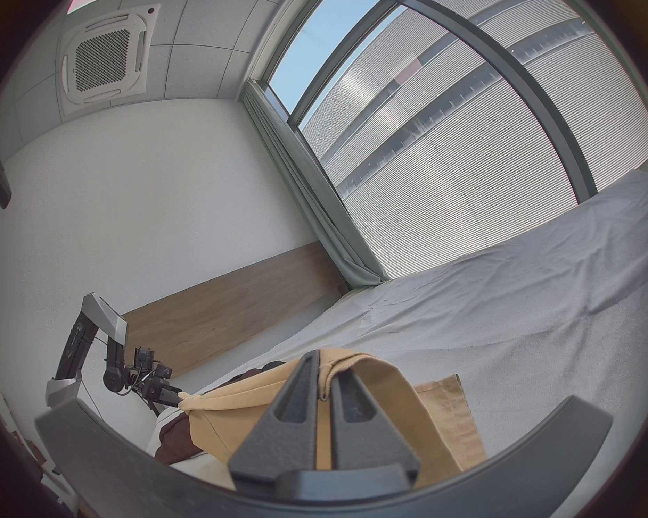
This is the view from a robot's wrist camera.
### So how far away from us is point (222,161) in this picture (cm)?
That's 121 centimeters.

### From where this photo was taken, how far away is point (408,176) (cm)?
The depth is 95 centimeters.

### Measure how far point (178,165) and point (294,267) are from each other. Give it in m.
Estimated: 1.15 meters.

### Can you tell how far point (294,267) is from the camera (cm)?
Around 123 centimeters.

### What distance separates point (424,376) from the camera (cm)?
Roughly 28 centimeters.

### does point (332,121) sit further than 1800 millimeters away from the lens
no

